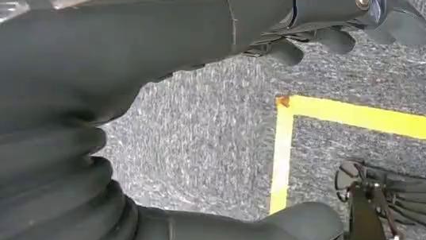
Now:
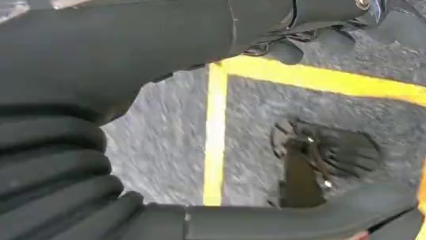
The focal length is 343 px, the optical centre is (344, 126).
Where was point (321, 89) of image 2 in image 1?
[388, 131]
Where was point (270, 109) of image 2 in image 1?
[335, 150]
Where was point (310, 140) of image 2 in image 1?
[375, 184]
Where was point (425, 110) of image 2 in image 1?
out of view
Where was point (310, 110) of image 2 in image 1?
[376, 152]
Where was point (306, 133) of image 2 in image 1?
[371, 176]
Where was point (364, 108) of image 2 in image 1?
out of view
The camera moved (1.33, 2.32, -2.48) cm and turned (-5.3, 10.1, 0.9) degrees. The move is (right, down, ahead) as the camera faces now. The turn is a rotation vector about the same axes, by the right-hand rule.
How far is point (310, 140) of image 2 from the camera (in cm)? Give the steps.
Match in image 1: (375, 184)
Lens distortion: small
Corrected for the turn = (375, 184) rotated by (5.3, -10.1, -0.9) degrees = (315, 152)
Shift in y = 152 − 140 = 12 px
Pixels from centre = 152 − 126 = 26 px
Depth = (focal length × move down − pixels from centre × move ahead) / shift = (343 × 2.32 − 26 × (-2.48)) / 12 = (795.76 − (-64.48)) / 12 = 860.24 / 12 = 71.7 cm
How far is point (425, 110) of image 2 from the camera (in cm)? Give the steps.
Match in image 1: out of view, so can't triangulate
Estimated depth ≈ 65.6 cm
